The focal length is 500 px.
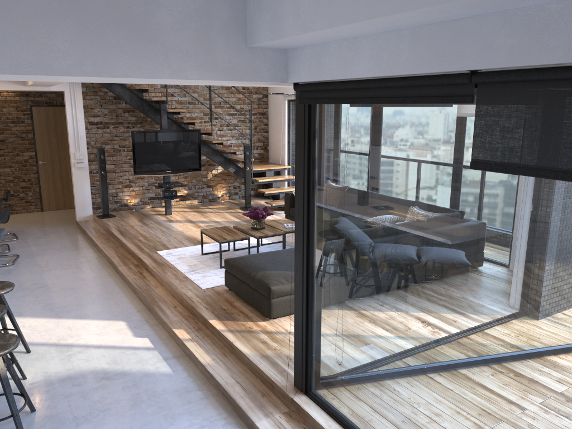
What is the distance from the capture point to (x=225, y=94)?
348 inches

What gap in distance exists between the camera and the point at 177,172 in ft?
28.5

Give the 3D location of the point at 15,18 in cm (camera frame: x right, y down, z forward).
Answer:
(-116, -87, 212)

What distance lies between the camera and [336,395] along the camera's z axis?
3115 millimetres

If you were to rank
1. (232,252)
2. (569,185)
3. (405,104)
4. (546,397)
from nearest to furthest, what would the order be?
(569,185) < (546,397) < (405,104) < (232,252)

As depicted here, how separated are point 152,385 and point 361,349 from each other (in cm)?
187

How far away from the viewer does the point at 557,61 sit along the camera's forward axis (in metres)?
1.54

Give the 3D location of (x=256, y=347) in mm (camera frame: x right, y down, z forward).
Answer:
(-244, 1024, 4037)

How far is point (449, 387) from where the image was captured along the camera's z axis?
2.30 m

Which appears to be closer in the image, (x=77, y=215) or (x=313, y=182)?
(x=313, y=182)

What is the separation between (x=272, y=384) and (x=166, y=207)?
5.83 meters

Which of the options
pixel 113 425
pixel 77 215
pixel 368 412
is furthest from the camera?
pixel 77 215

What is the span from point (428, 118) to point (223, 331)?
2808 mm

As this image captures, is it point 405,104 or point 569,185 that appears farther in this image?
point 405,104

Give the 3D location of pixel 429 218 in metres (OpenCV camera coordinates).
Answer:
(0.66, -0.02, 2.28)

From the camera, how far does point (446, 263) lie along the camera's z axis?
223cm

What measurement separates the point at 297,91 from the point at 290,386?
6.57 ft

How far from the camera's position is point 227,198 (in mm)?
10339

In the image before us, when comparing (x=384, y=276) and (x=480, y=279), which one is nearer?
(x=480, y=279)

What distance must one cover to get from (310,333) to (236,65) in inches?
68.6

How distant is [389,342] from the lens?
2627 mm

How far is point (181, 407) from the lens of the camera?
11.7 ft

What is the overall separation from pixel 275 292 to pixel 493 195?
2.74 meters
